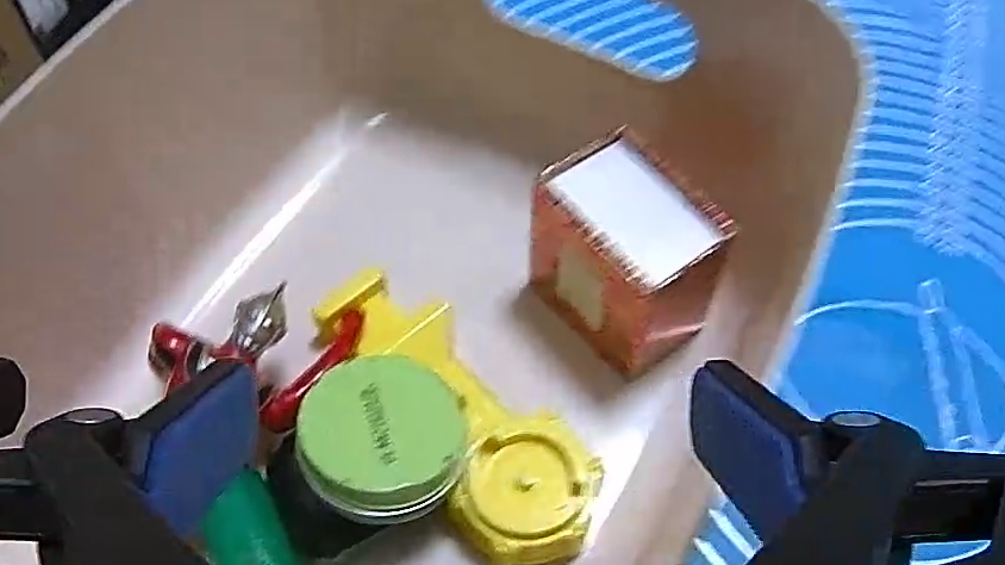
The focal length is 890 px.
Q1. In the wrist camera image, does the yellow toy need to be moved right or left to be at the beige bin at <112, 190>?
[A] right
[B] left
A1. [B] left

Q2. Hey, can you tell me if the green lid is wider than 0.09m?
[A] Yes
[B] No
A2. [B] No

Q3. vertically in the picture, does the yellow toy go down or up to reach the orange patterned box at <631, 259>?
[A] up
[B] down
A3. [A] up

